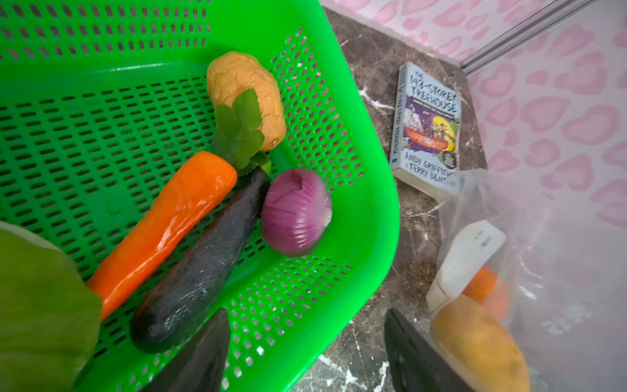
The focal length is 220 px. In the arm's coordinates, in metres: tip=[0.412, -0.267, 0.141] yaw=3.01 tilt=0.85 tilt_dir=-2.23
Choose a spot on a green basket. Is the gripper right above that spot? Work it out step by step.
Green basket: pixel (379, 209)
Spot straight below the gripper: (234, 288)
Gap right in the image ≈ 0.092 m
Gap up in the image ≈ 0.059 m
Image right, in the arm's axes = (cos(yaw), sin(yaw)) = (cos(3.01), sin(3.01)) = (-0.991, 0.131)
Image up, in the arm's axes = (-sin(yaw), cos(yaw)) = (-0.131, -0.991)
Move = gap right × image right + gap up × image up = 0.092 × (-0.991, 0.131) + 0.059 × (-0.131, -0.991) = (-0.099, -0.046) m
Goal = tip + move = (0.412, -0.267) + (-0.099, -0.046) = (0.313, -0.313) m
Length of the move = √((-0.099)² + (-0.046)²) = 0.109 m
Lined up (within 0.02 m)? 0.109 ≥ 0.02, so no
